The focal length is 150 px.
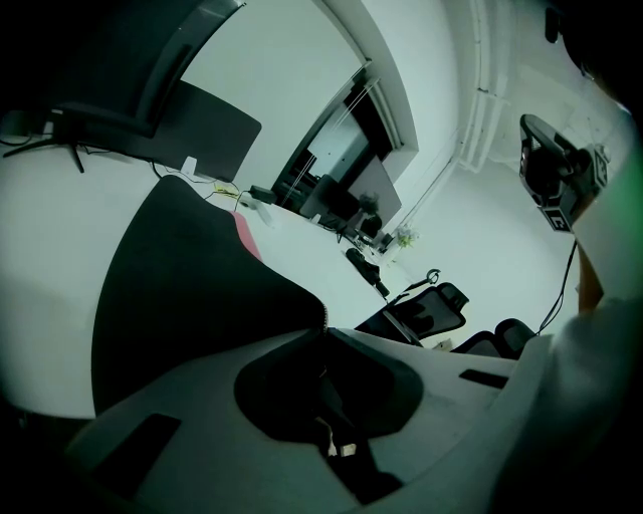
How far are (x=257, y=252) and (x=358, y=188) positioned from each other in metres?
0.64

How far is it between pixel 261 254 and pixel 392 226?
2.12m

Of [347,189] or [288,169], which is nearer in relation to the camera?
[347,189]

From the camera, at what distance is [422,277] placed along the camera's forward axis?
7.416ft

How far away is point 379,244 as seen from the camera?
72.07 inches

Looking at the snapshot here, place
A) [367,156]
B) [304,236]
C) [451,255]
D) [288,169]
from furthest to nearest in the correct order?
[451,255]
[367,156]
[288,169]
[304,236]

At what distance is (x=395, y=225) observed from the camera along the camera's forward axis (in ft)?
6.90

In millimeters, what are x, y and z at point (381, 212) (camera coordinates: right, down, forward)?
(433, -325, 1023)

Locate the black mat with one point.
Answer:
[192,282]

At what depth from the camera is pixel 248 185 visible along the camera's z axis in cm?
75.8

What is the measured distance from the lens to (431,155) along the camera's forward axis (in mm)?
1323

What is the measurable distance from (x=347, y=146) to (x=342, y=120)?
216mm

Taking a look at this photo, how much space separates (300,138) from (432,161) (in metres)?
1.74

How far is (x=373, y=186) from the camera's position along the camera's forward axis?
2.564 feet

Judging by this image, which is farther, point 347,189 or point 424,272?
point 424,272

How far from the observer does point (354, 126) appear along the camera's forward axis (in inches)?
36.85

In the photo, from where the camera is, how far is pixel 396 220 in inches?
78.66

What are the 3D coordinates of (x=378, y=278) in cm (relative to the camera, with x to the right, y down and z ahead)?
(25.3, 9.3, 64.3)
